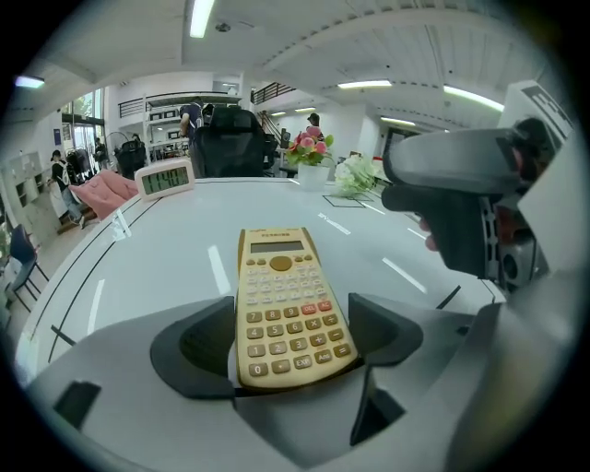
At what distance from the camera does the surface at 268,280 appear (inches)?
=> 4.4 inches
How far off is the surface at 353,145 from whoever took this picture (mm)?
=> 4031 millimetres
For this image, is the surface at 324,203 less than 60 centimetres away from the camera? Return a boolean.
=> true
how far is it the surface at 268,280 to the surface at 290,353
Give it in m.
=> 0.057 metres
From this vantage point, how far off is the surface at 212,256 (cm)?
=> 14.2 centimetres
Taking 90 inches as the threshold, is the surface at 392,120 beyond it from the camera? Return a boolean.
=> true
